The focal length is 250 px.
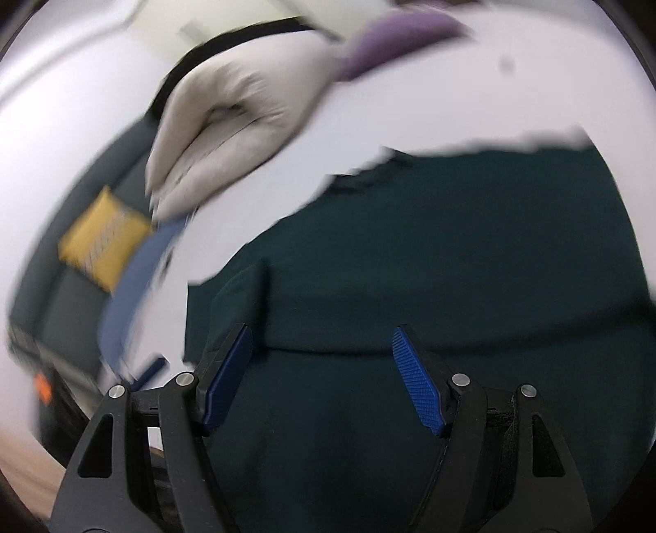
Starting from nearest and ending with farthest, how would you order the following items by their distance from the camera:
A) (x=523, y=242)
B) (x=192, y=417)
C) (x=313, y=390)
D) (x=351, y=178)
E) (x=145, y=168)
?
(x=192, y=417)
(x=523, y=242)
(x=313, y=390)
(x=351, y=178)
(x=145, y=168)

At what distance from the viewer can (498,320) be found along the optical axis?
0.13 m

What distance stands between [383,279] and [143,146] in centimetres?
180.6

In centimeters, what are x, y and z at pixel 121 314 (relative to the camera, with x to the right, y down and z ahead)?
(-77.6, 19.3, 74.3)

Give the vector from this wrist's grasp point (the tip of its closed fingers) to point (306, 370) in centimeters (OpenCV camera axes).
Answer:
(-1.5, 5.2, 7.2)

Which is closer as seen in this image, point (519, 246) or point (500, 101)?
point (519, 246)

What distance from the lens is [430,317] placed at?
16.0 centimetres

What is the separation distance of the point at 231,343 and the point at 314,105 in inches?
31.54

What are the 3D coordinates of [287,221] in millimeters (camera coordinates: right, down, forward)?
(-49, -62, 356)

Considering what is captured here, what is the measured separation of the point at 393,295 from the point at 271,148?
22.53 inches

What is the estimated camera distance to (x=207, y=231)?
0.64 meters

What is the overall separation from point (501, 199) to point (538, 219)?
0.04m

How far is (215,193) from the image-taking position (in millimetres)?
856

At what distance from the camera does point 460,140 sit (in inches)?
9.31

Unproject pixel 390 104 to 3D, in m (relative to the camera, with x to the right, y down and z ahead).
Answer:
(0.127, -0.297, 0.392)

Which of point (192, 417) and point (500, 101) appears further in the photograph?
point (500, 101)

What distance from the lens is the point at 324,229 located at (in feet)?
0.95

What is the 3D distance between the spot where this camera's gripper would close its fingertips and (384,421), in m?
0.08

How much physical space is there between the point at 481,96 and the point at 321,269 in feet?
1.09

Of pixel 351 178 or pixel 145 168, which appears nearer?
pixel 351 178

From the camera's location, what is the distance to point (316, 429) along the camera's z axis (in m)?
0.16

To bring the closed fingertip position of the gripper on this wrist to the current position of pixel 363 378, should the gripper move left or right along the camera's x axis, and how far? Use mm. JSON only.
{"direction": "right", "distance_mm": 28}

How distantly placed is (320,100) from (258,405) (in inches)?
33.33

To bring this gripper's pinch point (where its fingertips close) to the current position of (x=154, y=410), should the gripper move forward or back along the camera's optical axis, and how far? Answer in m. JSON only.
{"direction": "back", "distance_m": 0.070}

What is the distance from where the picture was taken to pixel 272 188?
494 mm

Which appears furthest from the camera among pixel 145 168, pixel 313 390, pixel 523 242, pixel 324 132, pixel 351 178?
pixel 145 168

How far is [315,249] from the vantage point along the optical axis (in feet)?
0.92
